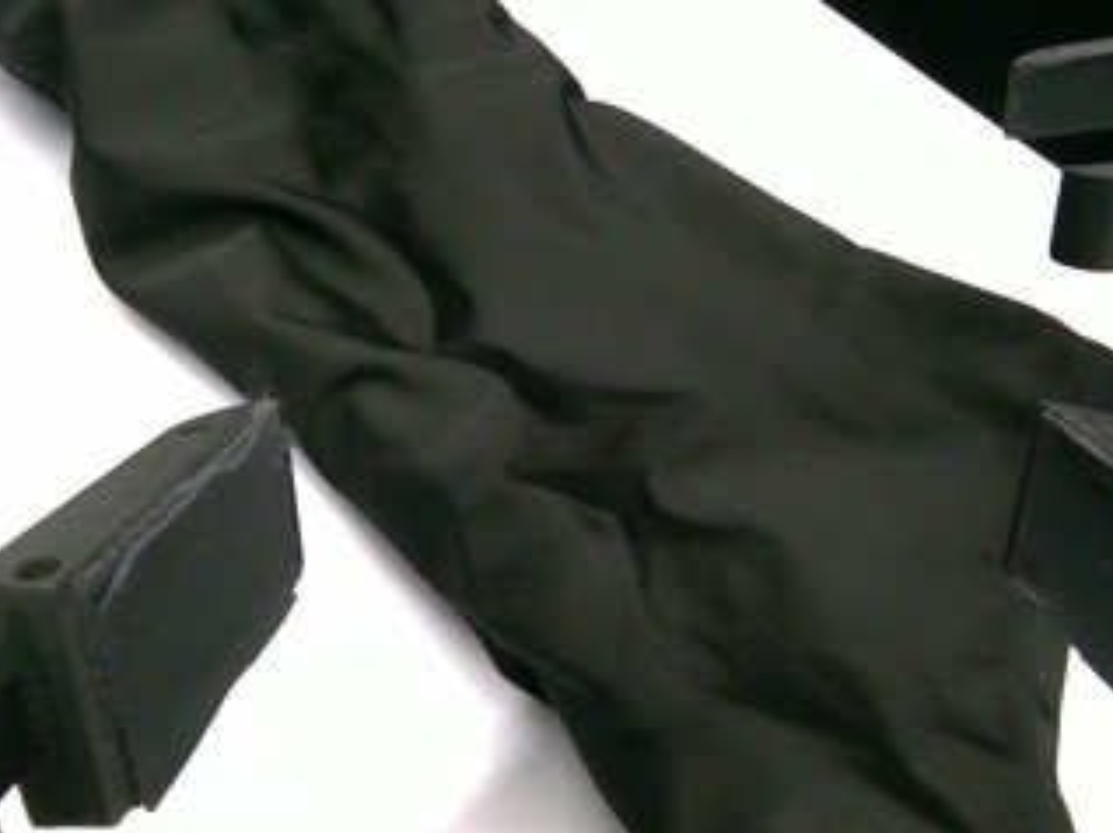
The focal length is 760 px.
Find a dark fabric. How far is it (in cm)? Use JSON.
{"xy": [666, 414], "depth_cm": 20.4}
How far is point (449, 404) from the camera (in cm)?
15.4
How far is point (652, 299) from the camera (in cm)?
23.3
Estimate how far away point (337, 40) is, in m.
0.219
